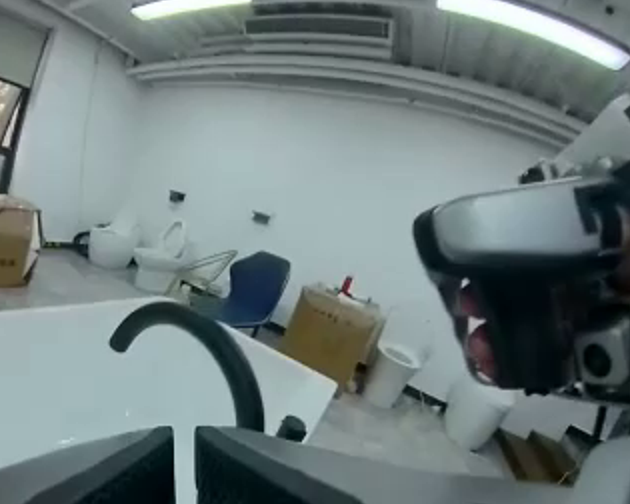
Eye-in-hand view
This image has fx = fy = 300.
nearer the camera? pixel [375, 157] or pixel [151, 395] pixel [151, 395]
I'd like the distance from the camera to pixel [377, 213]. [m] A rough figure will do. 3.0
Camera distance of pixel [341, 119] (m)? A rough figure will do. 3.1
